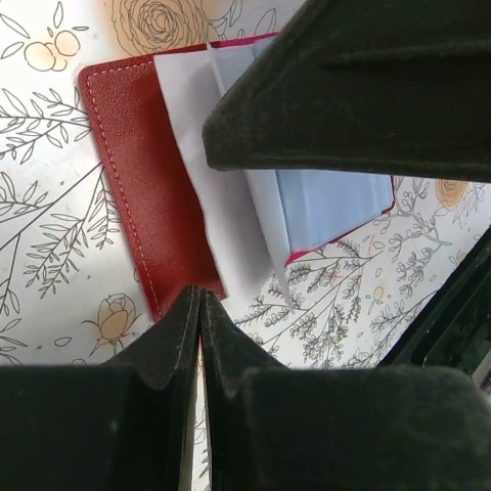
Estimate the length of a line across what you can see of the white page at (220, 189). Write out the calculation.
True size ≈ 11.2 cm
Edge pixels: (179, 53), (253, 298)
Size in pixels = √((253 - 179)² + (298 - 53)²) = 256 px
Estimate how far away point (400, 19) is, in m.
0.08
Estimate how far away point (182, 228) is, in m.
0.17
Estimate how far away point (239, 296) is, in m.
0.19
